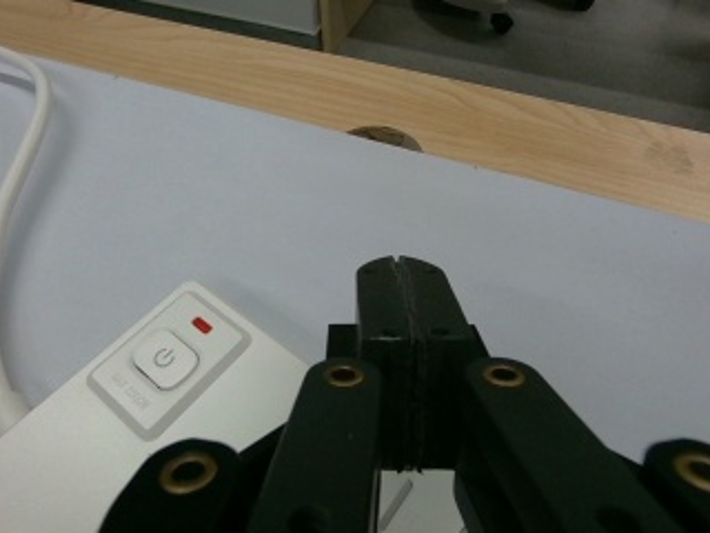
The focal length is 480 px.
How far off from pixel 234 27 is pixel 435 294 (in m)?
1.55

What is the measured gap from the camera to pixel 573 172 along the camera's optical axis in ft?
0.82

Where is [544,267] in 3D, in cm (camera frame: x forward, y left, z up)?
(18.6, -7.3, 0.0)

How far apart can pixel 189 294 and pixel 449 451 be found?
97 mm

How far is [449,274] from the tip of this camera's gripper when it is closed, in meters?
0.08

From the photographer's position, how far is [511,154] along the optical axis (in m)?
0.26

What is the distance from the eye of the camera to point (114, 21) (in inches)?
13.50

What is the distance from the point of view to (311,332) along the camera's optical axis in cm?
16.8

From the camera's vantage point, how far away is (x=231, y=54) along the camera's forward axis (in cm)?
31.7

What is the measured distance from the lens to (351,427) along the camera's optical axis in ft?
0.20

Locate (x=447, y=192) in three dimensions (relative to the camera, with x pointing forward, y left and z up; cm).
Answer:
(21.0, -4.0, 3.2)

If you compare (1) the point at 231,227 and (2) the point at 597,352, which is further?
(1) the point at 231,227

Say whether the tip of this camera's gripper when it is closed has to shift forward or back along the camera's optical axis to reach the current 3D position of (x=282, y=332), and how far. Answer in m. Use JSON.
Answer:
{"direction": "forward", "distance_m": 0.056}

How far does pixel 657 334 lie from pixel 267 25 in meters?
1.46

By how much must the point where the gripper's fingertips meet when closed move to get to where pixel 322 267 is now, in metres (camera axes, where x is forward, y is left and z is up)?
(0.073, 0.021, 0.008)

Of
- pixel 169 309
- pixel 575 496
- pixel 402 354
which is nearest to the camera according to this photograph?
pixel 575 496

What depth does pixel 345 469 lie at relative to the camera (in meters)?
0.06

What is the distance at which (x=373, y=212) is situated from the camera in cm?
20.3

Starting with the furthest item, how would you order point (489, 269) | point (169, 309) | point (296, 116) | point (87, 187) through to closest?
point (296, 116) > point (87, 187) > point (489, 269) > point (169, 309)

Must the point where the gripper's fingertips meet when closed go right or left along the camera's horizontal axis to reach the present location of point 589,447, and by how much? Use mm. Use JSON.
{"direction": "right", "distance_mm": 19}

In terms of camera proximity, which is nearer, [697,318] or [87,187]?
[697,318]

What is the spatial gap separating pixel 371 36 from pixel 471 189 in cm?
148.0

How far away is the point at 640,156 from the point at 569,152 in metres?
0.04

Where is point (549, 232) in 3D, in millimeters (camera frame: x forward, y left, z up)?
(197, -79, 14)

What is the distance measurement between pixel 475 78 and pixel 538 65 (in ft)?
0.70

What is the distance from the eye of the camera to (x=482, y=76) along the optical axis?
4.561 feet

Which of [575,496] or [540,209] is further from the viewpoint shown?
[540,209]
